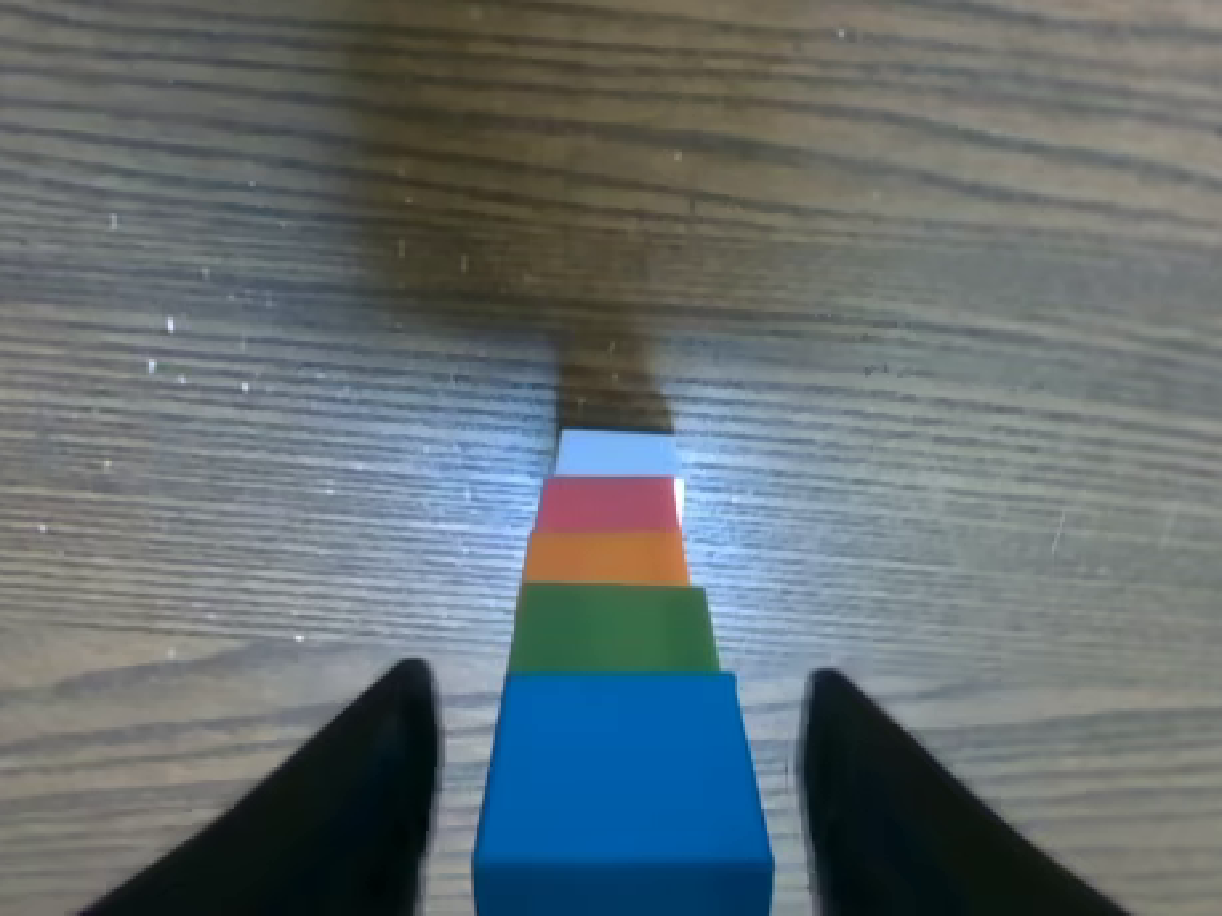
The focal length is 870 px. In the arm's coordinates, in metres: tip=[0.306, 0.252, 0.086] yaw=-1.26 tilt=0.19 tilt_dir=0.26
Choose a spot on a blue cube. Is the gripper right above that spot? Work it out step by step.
Blue cube: pixel (618, 789)
Spot straight below the gripper: (617, 513)
Offset right in the image: about 0.000 m
Offset up in the image: about 0.007 m, ignoring height (the point only appears below the landing spot because of the viewpoint)
Image right, in the arm's axes = (cos(yaw), sin(yaw)) = (cos(-1.26), sin(-1.26)) = (0.306, -0.952)
Image up, in the arm's axes = (-sin(yaw), cos(yaw)) = (0.952, 0.306)
Move = offset right * image right + offset up * image up = 0.000 * (0.306, -0.952) + 0.007 * (0.952, 0.306) = (0.007, 0.002) m
Target = tip + move = (0.306, 0.252) + (0.007, 0.002) = (0.313, 0.254) m
Distance to move = sqrt(0.007^2 + 0.002^2) = 0.007 m
Lined up (within 0.02 m)? 0.007 < 0.02, so yes
